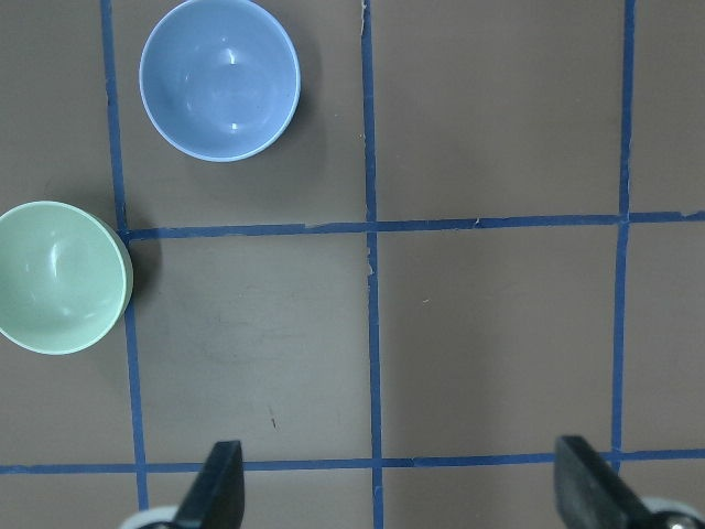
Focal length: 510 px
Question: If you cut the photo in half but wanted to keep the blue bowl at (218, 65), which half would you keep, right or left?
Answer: left

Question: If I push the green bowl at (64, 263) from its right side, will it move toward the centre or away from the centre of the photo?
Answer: away from the centre

